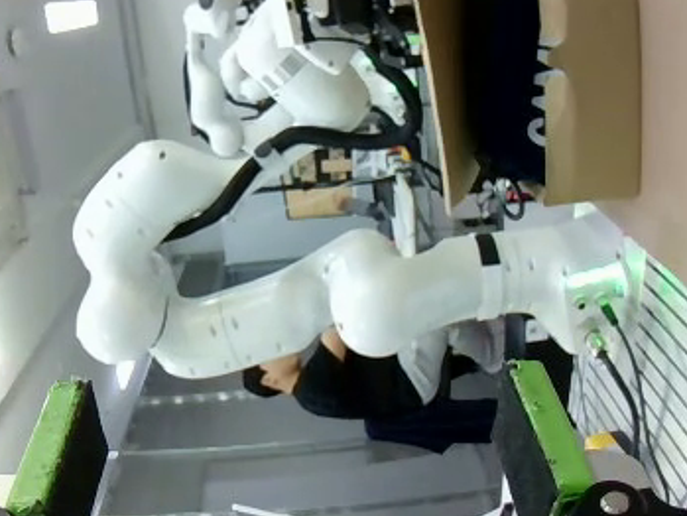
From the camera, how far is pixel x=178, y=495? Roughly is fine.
3.94 metres

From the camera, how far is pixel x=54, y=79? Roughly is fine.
3.87 metres

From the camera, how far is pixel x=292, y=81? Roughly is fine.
0.83 metres

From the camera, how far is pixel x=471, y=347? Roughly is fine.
2.94 metres

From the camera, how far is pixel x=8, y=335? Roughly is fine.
3.08 metres

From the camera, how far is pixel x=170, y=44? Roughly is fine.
5.67 metres

